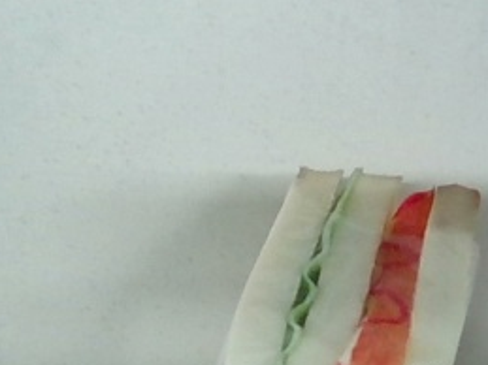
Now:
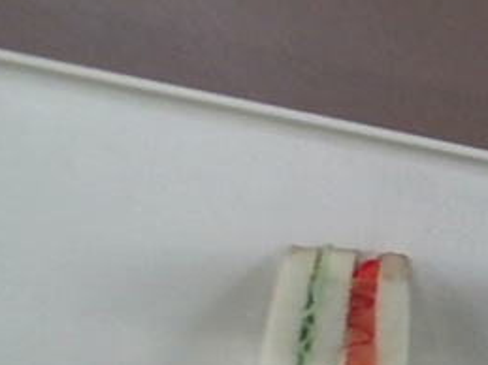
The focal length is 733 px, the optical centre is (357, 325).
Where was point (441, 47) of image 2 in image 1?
out of view
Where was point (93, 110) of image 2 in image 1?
out of view
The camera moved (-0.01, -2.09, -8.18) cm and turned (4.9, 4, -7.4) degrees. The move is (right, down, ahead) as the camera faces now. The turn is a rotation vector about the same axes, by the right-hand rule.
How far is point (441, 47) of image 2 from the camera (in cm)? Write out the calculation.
Match in image 1: out of view, so can't triangulate
Depth ≈ 26.9 cm
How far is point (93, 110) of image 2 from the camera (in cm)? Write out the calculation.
Match in image 1: out of view, so can't triangulate
Depth ≈ 26.4 cm
